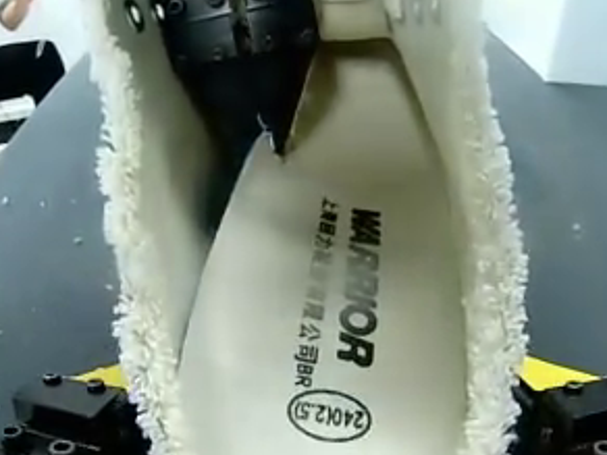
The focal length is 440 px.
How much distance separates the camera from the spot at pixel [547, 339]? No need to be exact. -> 13 centimetres
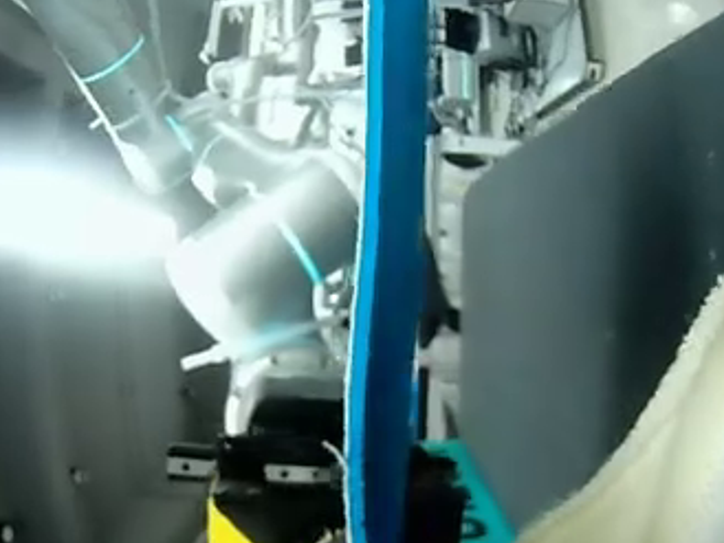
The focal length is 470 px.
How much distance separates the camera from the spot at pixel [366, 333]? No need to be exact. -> 7 centimetres
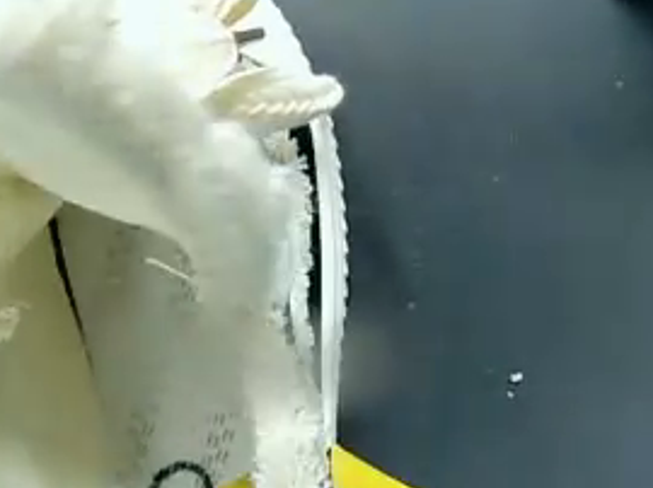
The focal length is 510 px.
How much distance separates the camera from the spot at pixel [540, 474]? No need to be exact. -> 14 centimetres
